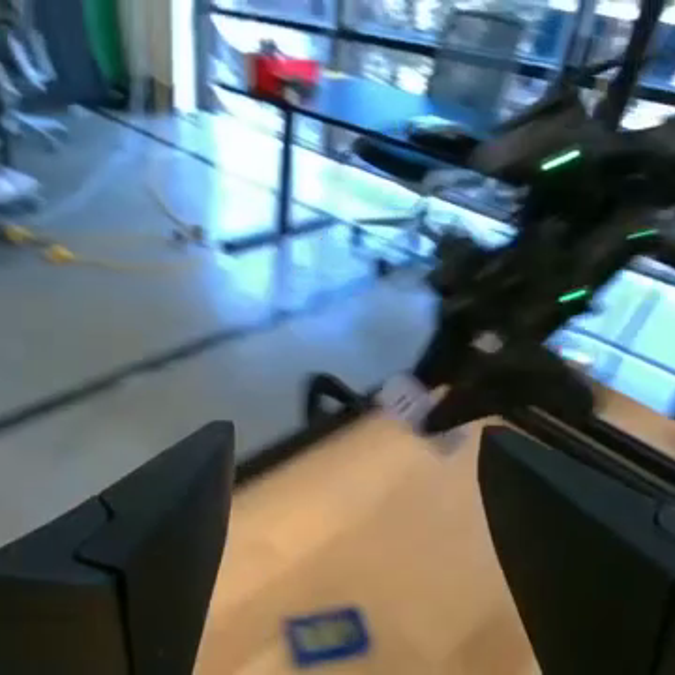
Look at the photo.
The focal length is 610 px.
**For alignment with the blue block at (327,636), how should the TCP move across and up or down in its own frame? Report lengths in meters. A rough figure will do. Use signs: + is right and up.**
[0.01, -0.33]

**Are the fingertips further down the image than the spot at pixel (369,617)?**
no

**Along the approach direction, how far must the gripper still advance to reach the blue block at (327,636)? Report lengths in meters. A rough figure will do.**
0.28

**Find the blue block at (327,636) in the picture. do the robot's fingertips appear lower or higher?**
higher

